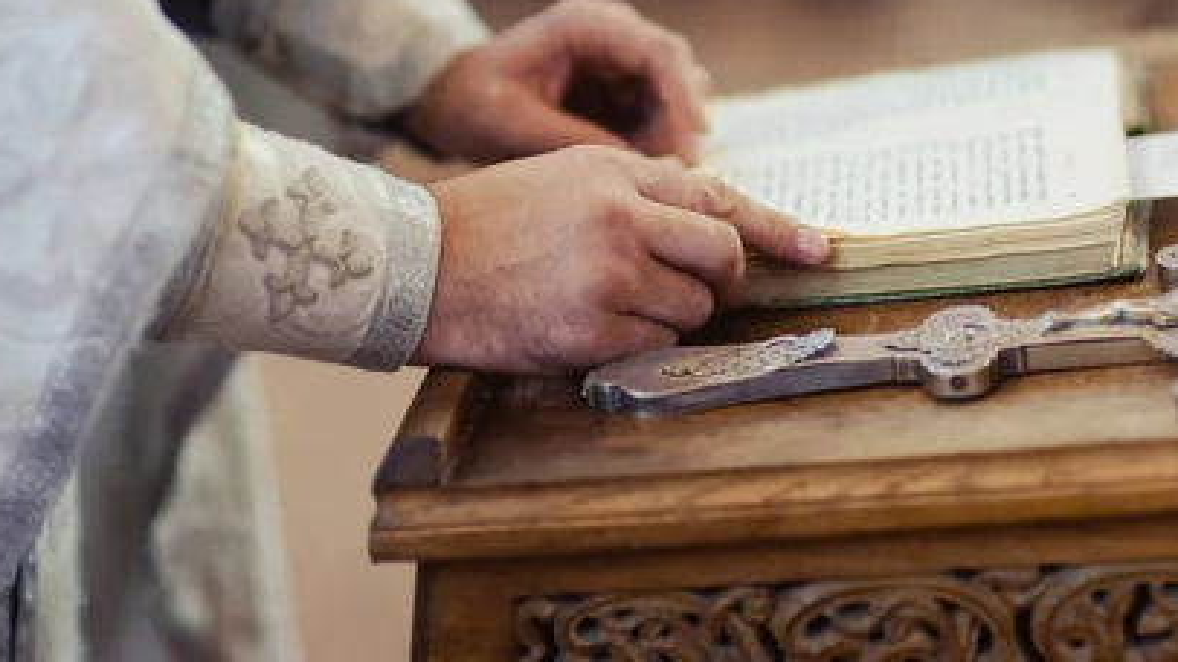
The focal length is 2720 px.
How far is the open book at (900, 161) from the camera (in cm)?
103.0
